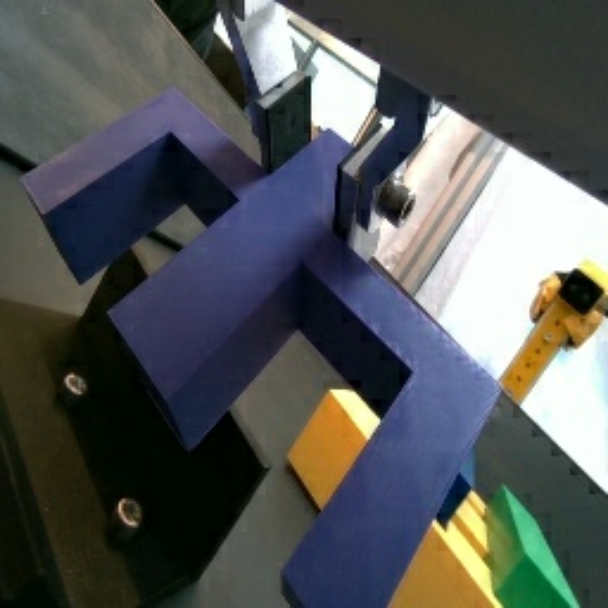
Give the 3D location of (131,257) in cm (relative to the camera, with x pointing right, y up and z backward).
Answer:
(-8.4, 1.7, -18.6)

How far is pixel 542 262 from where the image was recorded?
2.051 ft

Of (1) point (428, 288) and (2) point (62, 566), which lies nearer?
(2) point (62, 566)

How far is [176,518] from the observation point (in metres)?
0.153

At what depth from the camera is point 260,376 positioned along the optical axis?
0.354 metres

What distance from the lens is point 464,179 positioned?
616 mm

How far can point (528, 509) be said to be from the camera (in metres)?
0.451

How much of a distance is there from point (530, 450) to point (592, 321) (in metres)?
0.173

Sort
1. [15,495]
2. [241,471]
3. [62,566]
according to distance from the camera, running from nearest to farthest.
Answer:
1. [15,495]
2. [62,566]
3. [241,471]

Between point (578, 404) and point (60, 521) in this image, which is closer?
point (60, 521)

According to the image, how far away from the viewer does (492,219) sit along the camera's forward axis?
66.8 cm

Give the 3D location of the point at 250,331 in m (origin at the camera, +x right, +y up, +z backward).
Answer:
(-0.014, -0.006, -0.113)

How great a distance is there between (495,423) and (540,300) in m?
0.169

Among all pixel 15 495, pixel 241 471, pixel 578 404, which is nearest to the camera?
pixel 15 495

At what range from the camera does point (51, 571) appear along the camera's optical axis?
4.24 inches

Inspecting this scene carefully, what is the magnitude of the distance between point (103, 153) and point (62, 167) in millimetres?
15

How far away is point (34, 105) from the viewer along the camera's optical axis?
0.923 ft

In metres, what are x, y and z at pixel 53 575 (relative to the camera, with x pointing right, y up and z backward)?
(-0.071, -0.060, -0.107)

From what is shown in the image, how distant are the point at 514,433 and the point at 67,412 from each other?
0.506 m

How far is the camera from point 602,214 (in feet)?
2.004

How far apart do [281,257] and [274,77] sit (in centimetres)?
5.1

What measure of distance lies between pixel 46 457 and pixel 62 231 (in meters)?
0.061

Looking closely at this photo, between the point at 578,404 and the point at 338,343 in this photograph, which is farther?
the point at 578,404
